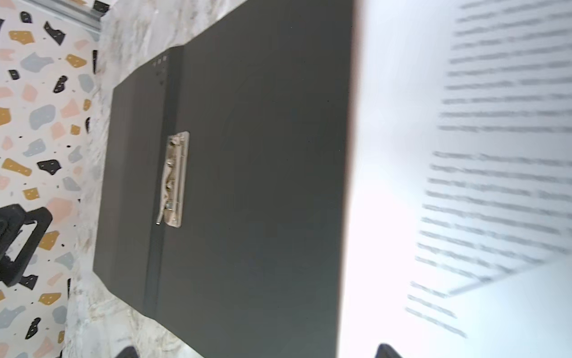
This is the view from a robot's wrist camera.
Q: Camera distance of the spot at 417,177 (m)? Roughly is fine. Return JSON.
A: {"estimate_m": 0.17}
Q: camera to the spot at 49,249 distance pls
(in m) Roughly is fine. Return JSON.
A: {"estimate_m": 0.61}
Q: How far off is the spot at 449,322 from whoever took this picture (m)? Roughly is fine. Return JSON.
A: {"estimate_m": 0.15}
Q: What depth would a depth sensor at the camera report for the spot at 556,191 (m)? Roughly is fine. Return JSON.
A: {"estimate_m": 0.13}
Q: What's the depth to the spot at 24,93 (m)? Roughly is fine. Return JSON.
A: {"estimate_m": 0.58}
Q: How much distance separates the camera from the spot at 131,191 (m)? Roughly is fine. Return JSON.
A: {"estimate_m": 0.40}
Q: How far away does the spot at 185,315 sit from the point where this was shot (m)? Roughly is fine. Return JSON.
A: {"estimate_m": 0.29}
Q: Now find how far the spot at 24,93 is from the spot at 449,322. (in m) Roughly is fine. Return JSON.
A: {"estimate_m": 0.79}
